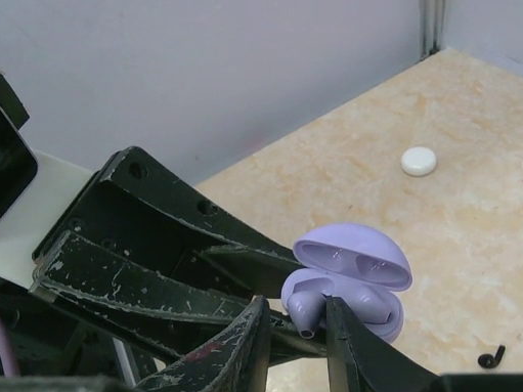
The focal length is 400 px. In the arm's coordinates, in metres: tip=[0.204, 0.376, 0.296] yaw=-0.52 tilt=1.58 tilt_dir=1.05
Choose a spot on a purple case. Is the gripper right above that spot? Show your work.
Purple case: pixel (356, 265)
Going straight down, the gripper lands at: (301, 308)
Error right in the image ≈ 0.023 m
Error up in the image ≈ 0.013 m
Image right, in the arm's axes = (cos(yaw), sin(yaw)) = (cos(-0.52), sin(-0.52)) = (0.868, -0.497)
Image up, in the arm's axes = (-sin(yaw), cos(yaw)) = (0.497, 0.868)
Move = error right · image right + error up · image up = 0.023 · (0.868, -0.497) + 0.013 · (0.497, 0.868) = (0.026, 0.000) m
New position = tip + move = (0.204, 0.376) + (0.026, 0.000) = (0.230, 0.376) m
Length of the move = √(0.026² + 0.000²) = 0.026 m
Lined up (within 0.02 m)? 0.026 ≥ 0.02, so no
